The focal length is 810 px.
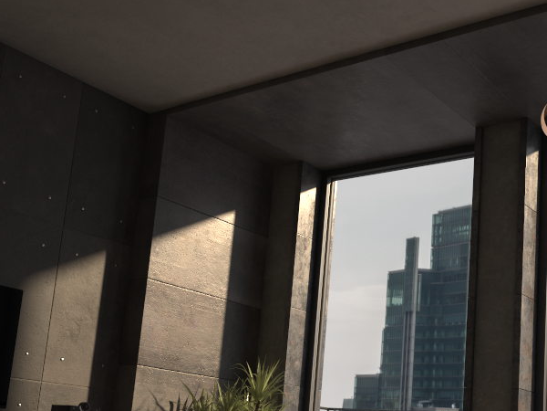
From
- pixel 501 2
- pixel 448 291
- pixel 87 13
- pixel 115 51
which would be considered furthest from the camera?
pixel 448 291

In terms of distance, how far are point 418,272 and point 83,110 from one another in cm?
263

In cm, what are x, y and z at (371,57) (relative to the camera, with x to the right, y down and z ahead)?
(58, -87, 484)

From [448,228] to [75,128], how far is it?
2.71m

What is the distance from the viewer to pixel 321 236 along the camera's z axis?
658 centimetres

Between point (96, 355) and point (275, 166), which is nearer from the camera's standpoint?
point (96, 355)

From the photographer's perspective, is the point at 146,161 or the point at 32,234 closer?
the point at 32,234

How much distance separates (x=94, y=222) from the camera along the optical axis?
18.4 feet

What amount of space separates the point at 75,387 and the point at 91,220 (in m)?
1.13

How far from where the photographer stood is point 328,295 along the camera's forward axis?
641 centimetres

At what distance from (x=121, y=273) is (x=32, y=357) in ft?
2.96

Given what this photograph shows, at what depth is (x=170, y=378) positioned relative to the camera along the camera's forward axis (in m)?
5.66

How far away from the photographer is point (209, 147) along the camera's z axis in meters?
6.26

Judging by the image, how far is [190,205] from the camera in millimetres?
6024

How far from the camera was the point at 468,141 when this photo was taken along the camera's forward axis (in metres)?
5.86

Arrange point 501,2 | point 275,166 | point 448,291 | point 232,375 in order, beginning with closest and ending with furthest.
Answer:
point 501,2
point 448,291
point 232,375
point 275,166

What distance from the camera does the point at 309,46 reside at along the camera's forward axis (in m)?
4.88

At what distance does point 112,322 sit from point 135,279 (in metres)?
0.35

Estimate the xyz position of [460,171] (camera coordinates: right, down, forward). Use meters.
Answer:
(1.38, -0.25, 5.93)

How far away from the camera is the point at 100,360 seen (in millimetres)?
5469

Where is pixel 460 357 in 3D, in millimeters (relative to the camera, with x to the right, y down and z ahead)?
(1309, 1056, 5486)

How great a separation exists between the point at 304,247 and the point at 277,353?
87cm

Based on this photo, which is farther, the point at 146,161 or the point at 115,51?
the point at 146,161
